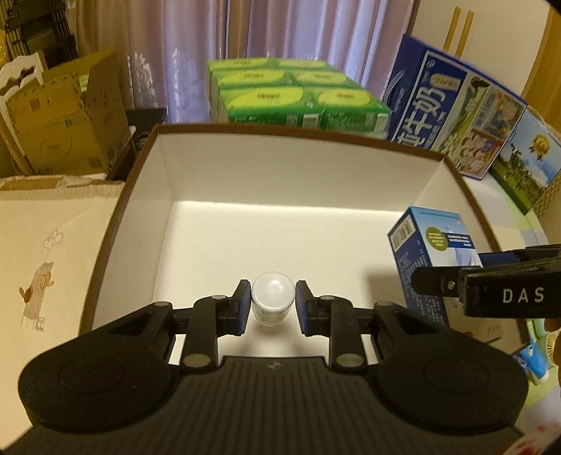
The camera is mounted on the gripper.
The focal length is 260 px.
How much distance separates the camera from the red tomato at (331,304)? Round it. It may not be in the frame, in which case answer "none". none
Give a pixel on any tray, and its distance along the optical axis in cm. It may not be in the frame, in which case answer "none". (281,168), 29 centimetres
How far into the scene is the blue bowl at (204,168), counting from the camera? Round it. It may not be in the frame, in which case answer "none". none
